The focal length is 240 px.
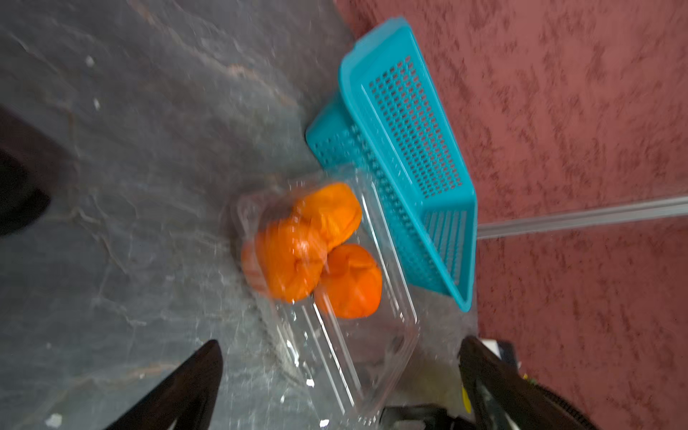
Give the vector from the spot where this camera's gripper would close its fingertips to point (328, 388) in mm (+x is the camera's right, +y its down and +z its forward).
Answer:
(-14, 135, 177)

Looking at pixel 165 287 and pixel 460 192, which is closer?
pixel 165 287

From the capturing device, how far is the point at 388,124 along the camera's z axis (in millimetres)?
452

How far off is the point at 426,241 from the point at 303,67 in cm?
27.3

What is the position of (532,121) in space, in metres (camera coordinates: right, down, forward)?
(0.420, -0.188, 0.527)

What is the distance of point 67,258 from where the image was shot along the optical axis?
0.15 m

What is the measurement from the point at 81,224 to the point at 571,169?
870mm

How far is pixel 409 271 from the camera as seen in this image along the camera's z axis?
1.288 ft

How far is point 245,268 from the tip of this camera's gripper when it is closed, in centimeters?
15.1

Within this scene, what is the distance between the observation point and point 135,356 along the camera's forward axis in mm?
161

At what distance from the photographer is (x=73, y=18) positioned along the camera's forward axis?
16.7 centimetres

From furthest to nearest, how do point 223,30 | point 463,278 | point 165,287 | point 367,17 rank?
point 367,17, point 463,278, point 223,30, point 165,287

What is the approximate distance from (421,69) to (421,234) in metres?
0.25

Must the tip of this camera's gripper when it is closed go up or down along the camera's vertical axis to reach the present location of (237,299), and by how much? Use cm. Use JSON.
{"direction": "down", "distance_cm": 2.2}

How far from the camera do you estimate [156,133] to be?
191mm

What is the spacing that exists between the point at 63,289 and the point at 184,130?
0.13 metres

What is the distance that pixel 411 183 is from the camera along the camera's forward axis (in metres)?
0.52

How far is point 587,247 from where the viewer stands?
2.227 feet

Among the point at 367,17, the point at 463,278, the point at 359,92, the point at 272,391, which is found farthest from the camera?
the point at 367,17

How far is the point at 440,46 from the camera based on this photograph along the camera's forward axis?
1.503 ft

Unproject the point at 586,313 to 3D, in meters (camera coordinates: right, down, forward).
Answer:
(0.628, 0.239, 0.615)

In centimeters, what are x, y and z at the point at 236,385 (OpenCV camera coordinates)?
(-8.8, 13.6, 20.4)

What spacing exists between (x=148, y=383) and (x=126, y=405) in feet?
0.04

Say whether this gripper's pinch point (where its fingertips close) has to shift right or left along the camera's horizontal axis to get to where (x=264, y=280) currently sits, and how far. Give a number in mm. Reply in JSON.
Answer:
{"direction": "left", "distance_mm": 65}

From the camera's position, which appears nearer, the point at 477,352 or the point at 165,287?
the point at 477,352

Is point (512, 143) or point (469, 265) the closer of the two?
point (469, 265)

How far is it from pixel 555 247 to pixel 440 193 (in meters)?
0.49
